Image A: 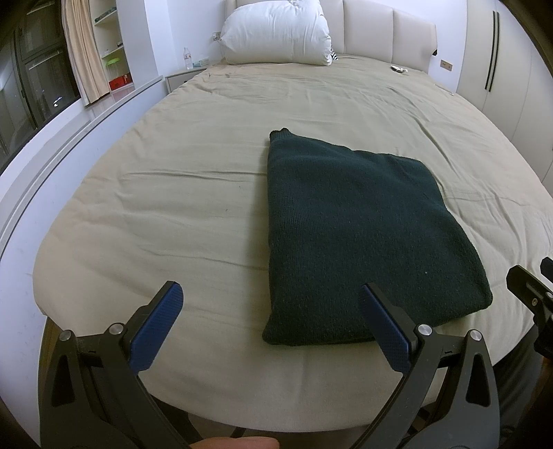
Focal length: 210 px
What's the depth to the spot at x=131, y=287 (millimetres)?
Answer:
Roughly 192 mm.
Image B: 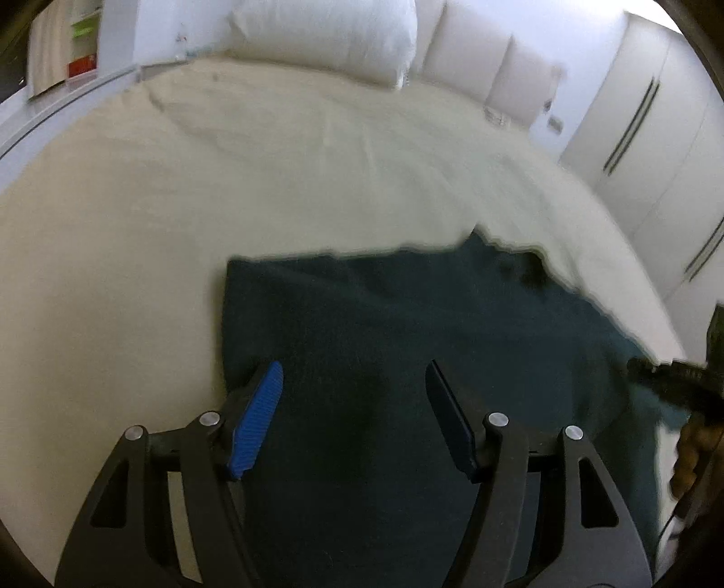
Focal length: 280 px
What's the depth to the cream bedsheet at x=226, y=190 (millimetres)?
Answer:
About 211 mm from the camera.
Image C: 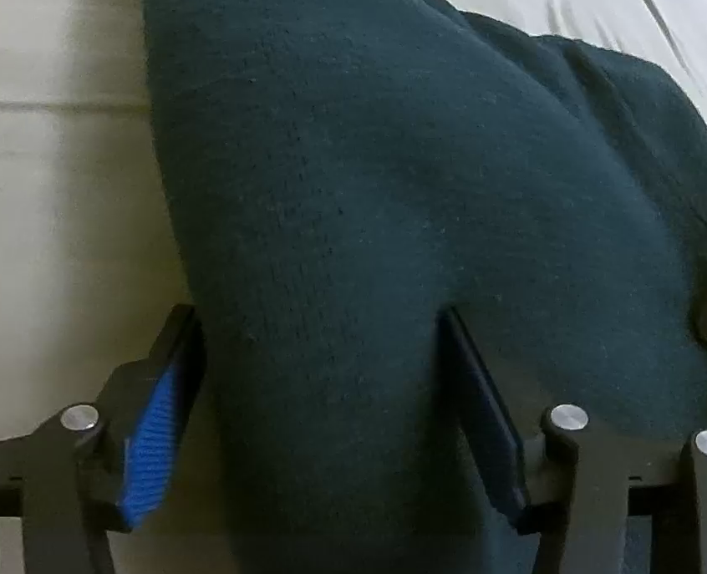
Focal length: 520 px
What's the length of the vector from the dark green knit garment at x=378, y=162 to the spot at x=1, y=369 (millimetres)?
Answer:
roughly 100 mm
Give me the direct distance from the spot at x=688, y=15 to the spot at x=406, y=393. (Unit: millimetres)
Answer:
That's roughly 412 mm.
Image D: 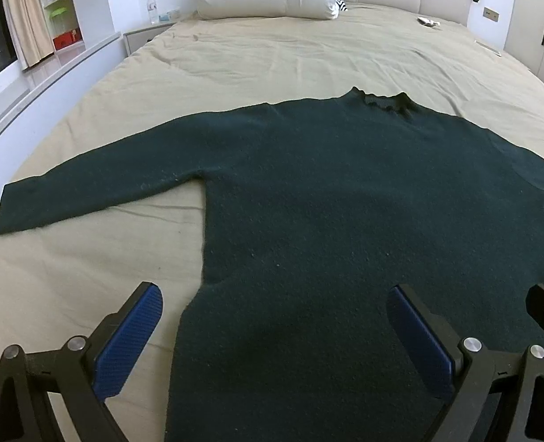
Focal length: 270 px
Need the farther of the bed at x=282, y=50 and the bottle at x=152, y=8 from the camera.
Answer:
The bottle sits farther back.
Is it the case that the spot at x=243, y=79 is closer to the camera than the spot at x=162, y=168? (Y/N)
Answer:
N
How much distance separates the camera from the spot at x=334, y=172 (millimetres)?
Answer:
About 311 mm.
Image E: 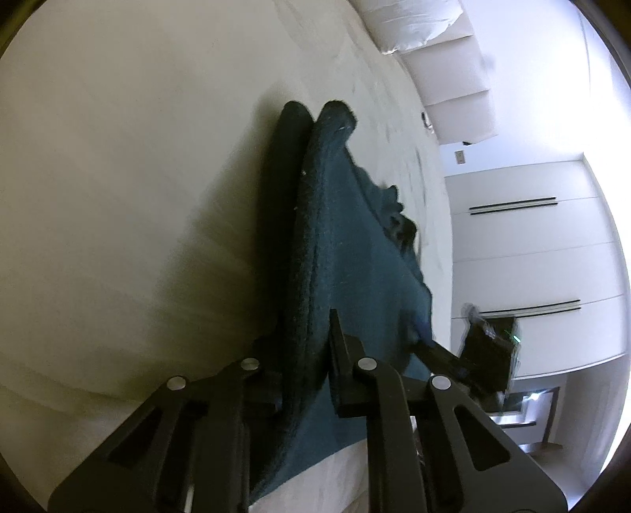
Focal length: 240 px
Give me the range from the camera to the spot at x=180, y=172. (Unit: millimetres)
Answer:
I'd estimate 96 mm.
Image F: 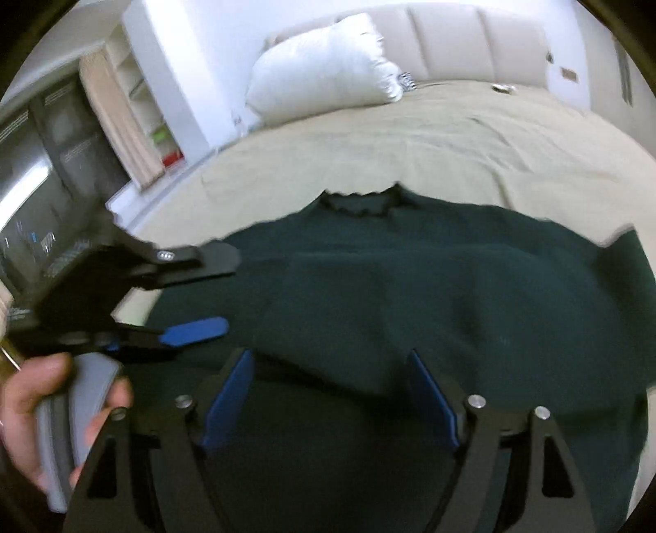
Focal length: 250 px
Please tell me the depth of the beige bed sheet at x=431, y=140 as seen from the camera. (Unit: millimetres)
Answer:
The beige bed sheet at x=431, y=140 sits about 384 mm away.
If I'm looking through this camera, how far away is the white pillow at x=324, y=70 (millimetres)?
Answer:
About 688 mm from the camera.
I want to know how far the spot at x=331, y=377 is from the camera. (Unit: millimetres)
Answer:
Estimated at 142 mm.
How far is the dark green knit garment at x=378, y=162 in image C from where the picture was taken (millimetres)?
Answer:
The dark green knit garment at x=378, y=162 in image C sits about 114 mm away.
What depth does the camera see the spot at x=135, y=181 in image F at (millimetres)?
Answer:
Somewhere near 1614 mm.
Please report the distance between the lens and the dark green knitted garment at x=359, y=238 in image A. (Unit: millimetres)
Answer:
Somewhere near 191 mm.
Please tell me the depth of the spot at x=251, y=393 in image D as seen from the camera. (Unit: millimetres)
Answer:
It's roughly 177 mm from the lens.
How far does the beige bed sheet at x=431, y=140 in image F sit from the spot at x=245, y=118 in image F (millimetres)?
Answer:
Close to 1691 mm.
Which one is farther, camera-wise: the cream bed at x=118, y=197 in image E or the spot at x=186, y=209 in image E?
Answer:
The spot at x=186, y=209 in image E, I'd say.
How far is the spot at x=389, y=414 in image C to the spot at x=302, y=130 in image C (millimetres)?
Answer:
Close to 62 mm.
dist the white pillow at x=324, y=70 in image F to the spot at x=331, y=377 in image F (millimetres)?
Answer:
About 1011 mm, straight-line.
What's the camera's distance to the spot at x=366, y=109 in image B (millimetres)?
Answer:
Roughly 467 mm.
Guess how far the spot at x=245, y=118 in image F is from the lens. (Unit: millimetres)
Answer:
Looks like 1512 mm.
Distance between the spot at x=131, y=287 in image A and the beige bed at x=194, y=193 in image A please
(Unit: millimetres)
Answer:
Around 146 mm.
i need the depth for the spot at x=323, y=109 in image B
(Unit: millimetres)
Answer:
Estimated at 401 mm.
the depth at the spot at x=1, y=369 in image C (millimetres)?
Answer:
I'd estimate 100 mm.
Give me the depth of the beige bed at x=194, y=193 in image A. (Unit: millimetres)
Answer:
The depth is 273 mm.
